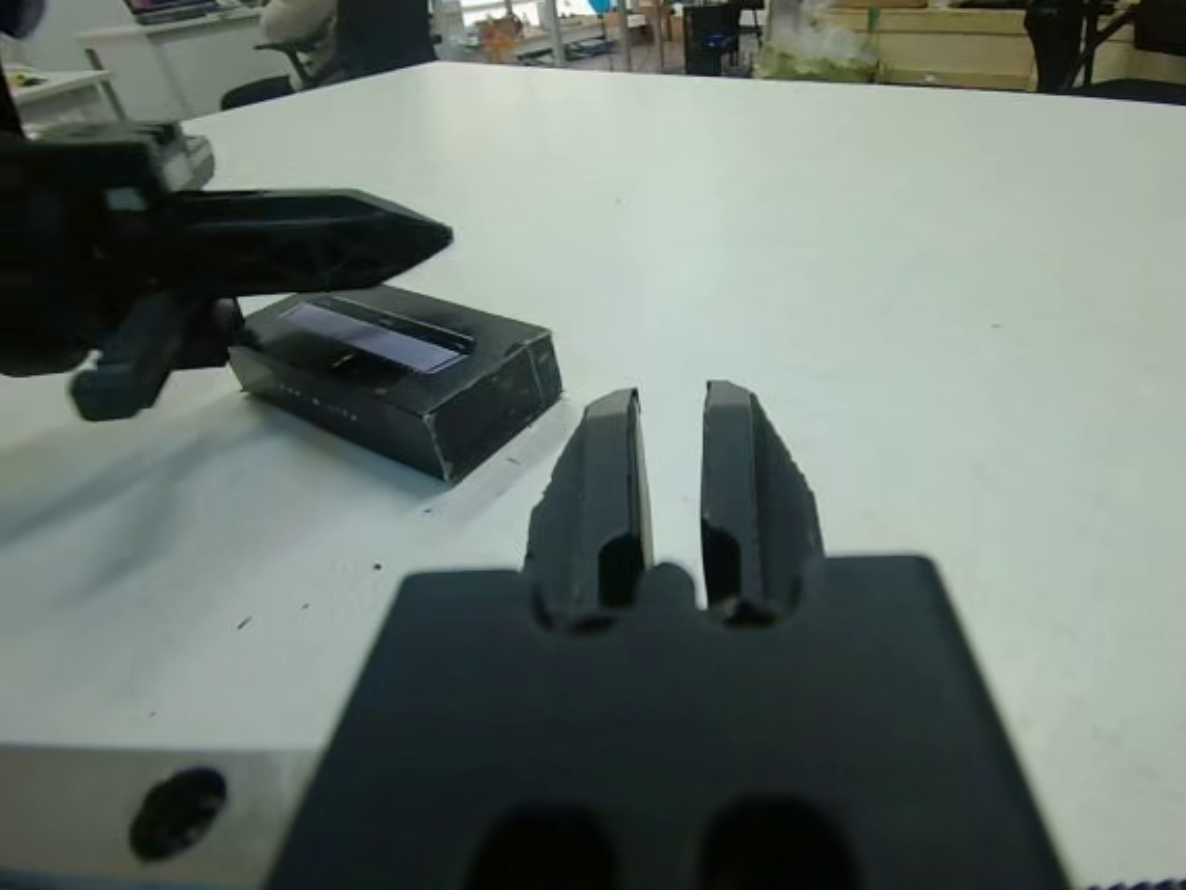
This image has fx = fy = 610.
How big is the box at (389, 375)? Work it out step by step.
Physical size ≈ 11.1 cm
Opposite edges: (244, 337), (538, 415)
Size in pixels = √((538 − 244)² + (415 − 337)²) = 304 px
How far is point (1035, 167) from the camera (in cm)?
38.3
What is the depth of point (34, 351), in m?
0.176
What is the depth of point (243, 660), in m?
0.142
